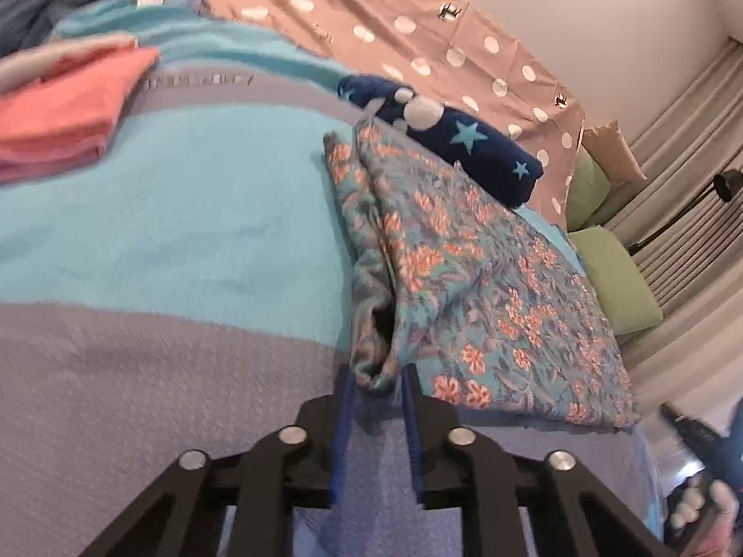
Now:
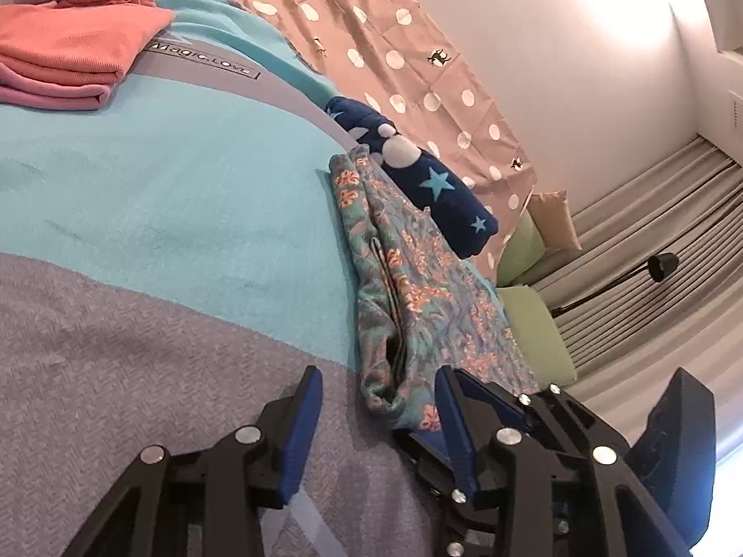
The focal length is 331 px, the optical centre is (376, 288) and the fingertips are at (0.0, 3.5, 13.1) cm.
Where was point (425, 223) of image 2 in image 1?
[451, 179]
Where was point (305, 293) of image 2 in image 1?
[291, 277]
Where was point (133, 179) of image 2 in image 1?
[124, 213]
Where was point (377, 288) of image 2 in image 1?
[372, 258]
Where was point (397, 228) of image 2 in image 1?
[406, 192]
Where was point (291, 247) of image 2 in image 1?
[278, 235]
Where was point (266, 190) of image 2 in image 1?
[250, 188]
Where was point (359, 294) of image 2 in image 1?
[355, 268]
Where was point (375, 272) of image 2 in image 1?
[370, 242]
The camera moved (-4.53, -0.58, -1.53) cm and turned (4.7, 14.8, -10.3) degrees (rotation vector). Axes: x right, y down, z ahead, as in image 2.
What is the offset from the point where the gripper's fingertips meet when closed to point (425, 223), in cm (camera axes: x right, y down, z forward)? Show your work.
Same point in image 1: (451, 179)
Lens distortion: too large to triangulate
Depth by eye ≈ 36.2 cm
Right of the camera ≈ 5.4 cm
Down from the camera ≈ -7.3 cm
Offset = (right, down, depth) - fingertips = (5.4, -7.3, 36.2) - (0.0, 3.5, 13.1) = (5.4, -10.8, 23.1) cm
Between the fingers? no
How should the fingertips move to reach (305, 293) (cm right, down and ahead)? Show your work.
Same point in image 1: (291, 277)
Lens distortion: small
Without the rotation = (291, 277) rotated by (-4.7, -14.8, 10.3) degrees = (193, 280)
Disparity in x = 193 - 305 = -112 px
Pixels from centre = 193 - 376 = -183 px
Depth = (focal length * move right - pixels from centre * move ahead) / disparity = (331 * (-4.53) - (-183) * (-1.53)) / (-112) = (-1499.43 - 279.99) / (-112) = -1779.42 / (-112) = 15.9 cm
Right of the camera = (x - centre x) * depth / focal length = (305 - 376) * 15.9 / 331 = -3.4 cm
Down from the camera = (y - centre y) * depth / focal length = (293 - 288) * 15.9 / 331 = 0.2 cm
Offset = (right, down, depth) - fingertips = (-3.4, 0.2, 15.9) - (0.0, 3.5, 13.1) = (-3.4, -3.3, 2.8) cm
Between the fingers? no
